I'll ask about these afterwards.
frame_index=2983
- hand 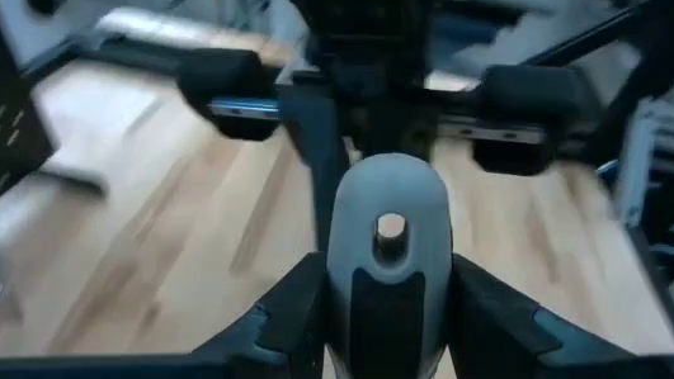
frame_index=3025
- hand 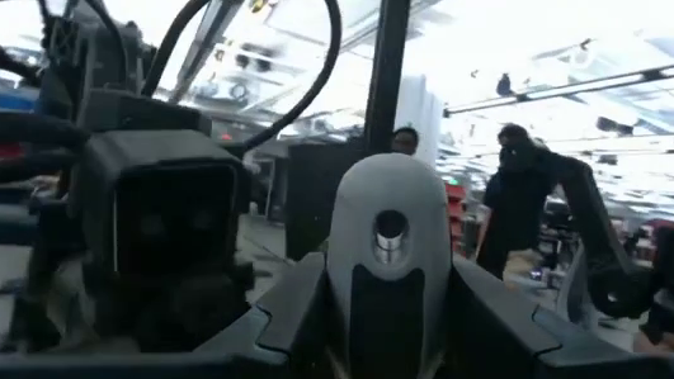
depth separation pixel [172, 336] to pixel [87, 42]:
17.1 cm
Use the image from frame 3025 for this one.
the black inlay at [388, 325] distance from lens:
8.4 cm
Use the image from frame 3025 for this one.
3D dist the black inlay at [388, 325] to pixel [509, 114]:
504.0 cm
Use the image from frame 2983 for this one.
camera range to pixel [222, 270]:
35.3 cm
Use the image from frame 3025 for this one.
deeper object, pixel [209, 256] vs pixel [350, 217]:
pixel [209, 256]
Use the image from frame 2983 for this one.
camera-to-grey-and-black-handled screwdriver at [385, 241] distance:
8.9 cm
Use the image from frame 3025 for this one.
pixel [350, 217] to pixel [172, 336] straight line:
10.4 cm
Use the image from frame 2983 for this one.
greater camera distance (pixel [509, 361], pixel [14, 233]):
pixel [14, 233]
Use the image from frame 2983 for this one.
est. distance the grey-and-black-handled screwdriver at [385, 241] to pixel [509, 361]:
3.4 cm
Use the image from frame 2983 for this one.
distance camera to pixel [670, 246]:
59.1 cm
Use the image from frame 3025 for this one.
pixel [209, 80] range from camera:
504.0 cm
